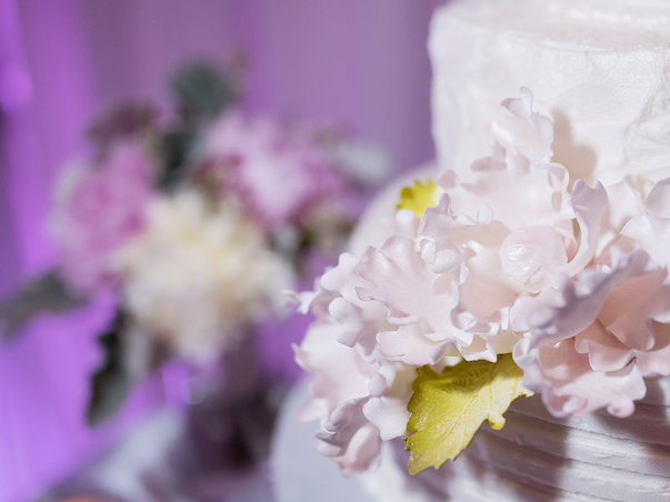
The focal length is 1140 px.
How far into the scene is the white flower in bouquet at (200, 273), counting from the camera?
72.4 cm
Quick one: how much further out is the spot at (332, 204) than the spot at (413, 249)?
30.1 cm
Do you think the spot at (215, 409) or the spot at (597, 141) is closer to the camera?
the spot at (597, 141)
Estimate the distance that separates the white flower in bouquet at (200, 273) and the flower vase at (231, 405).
14.1 cm
